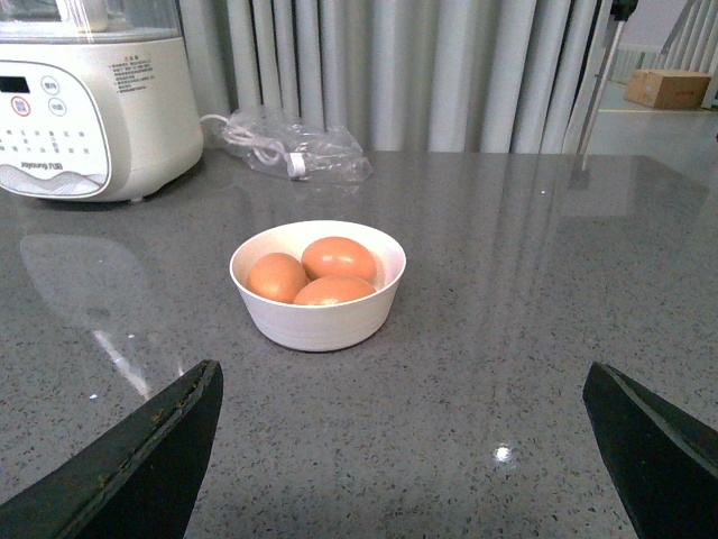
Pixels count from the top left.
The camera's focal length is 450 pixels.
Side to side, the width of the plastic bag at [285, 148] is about 0.08 m.
